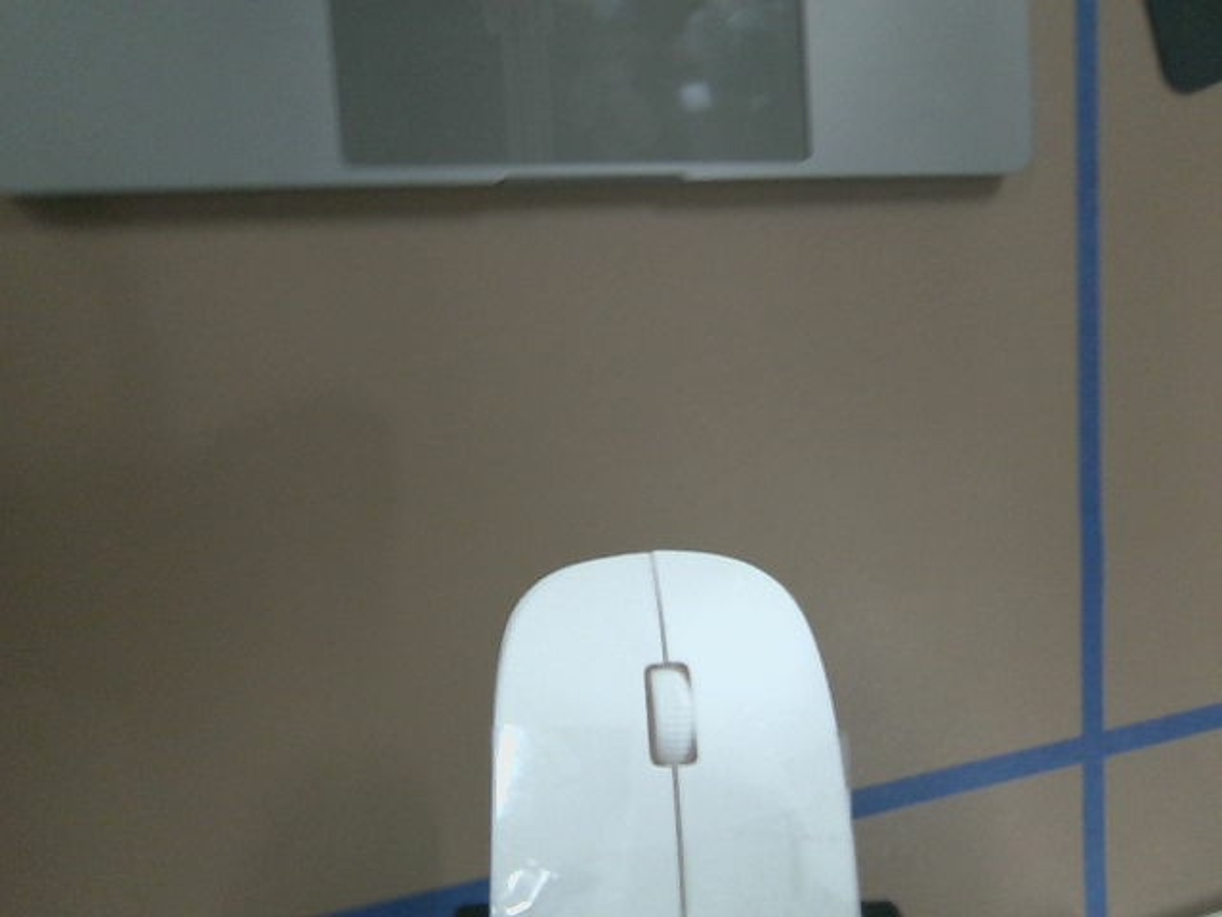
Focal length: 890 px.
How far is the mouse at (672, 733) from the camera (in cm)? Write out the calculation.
Real size ≈ 4.6 cm
Edge pixels: (493, 733), (837, 733)
Apparent size = 837 − 493 = 344 px
Depth = focal length × real size ÷ apparent size = 890 × 4.6 ÷ 344 = 11.9 cm
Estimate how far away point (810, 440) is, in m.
0.285
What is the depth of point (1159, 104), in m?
0.319
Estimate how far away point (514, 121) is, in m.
0.249
